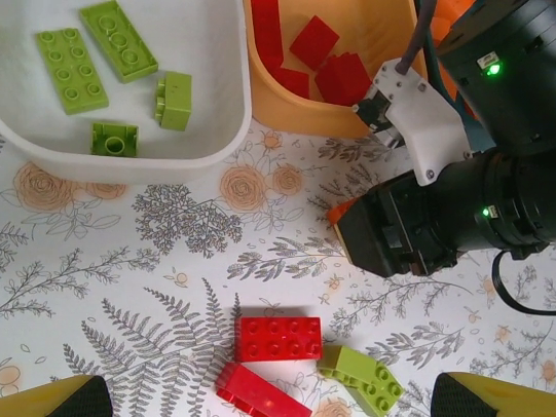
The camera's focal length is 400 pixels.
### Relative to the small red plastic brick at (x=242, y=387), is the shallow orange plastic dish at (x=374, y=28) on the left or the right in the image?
right

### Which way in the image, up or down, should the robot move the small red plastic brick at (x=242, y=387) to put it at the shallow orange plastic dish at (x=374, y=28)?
up

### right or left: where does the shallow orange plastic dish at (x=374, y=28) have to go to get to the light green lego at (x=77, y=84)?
left

